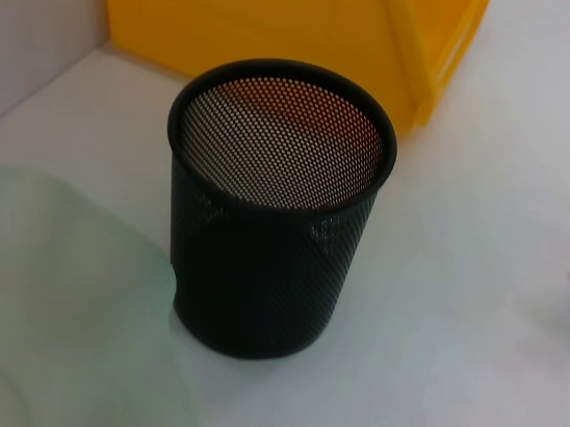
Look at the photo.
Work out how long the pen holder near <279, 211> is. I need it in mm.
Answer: I'd put the pen holder near <279, 211> at 125 mm.
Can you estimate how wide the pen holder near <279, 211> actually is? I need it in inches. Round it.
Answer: About 3 in across.
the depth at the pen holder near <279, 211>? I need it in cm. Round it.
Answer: The pen holder near <279, 211> sits about 20 cm away.
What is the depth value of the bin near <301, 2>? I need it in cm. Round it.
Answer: Looks like 32 cm.
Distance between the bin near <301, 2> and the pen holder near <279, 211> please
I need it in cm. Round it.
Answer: Around 16 cm.
